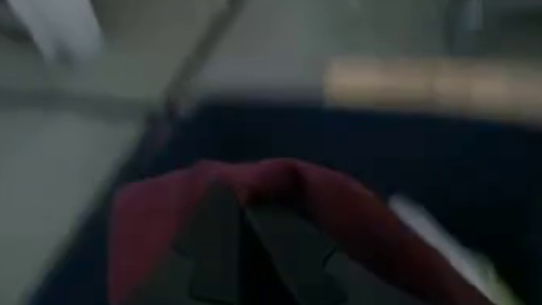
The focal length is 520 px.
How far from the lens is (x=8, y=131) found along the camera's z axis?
7.191 ft

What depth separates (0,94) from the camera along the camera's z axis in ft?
7.961

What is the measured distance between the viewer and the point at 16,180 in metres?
1.944

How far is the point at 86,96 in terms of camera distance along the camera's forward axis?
7.412 feet

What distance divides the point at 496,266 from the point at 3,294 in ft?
5.205

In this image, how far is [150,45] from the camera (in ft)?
8.019

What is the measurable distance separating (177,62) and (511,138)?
6.778 feet

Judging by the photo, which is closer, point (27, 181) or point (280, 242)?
point (280, 242)

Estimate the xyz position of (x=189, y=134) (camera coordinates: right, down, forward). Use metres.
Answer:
(-0.065, -0.015, 0.406)

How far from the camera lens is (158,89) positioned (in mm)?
2173

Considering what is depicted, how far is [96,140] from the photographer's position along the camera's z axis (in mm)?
2014

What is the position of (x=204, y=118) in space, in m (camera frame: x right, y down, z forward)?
(-0.055, -0.028, 0.415)

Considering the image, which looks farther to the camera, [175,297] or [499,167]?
[499,167]

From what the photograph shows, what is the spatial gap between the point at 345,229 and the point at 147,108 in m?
2.074

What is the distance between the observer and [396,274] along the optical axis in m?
0.102

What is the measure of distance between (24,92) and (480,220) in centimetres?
243.5

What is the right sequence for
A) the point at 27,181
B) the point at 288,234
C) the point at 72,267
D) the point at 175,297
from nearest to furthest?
the point at 175,297
the point at 288,234
the point at 72,267
the point at 27,181

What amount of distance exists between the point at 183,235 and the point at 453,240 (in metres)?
0.375

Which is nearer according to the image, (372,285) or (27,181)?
(372,285)

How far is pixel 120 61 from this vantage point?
7.898 ft

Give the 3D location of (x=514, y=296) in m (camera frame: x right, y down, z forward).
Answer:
(0.171, 0.102, 0.402)

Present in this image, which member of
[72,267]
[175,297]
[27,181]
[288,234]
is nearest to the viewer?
[175,297]

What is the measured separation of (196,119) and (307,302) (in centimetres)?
35.4
